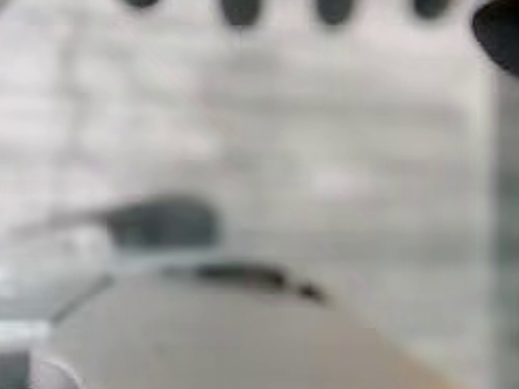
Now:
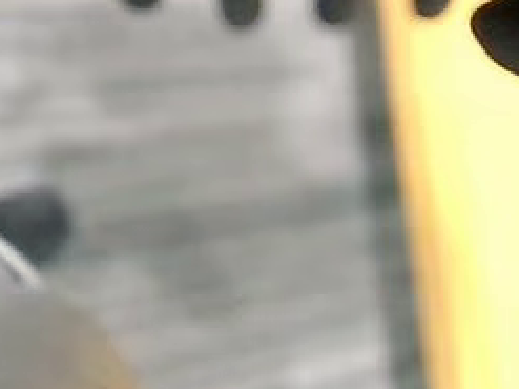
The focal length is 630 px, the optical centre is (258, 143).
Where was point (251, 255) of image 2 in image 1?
[380, 283]
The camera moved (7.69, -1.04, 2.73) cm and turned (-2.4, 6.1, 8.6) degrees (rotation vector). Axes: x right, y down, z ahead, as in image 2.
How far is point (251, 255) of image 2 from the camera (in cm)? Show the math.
In image 1: (380, 283)
Lens distortion: small
With the camera's turn undone = (380, 283) rotated by (2.4, -6.1, -8.6) degrees = (328, 239)
Disparity in x = 328 - 251 = 77 px
Pixels from centre = 328 - 258 = 70 px
Depth = (focal length · move right - pixels from centre · move ahead) / disparity = (630 · 7.69 - 70 · 2.73) / 77 = (4844.7 - 191.1) / 77 = 4653.6 / 77 = 60.4 cm
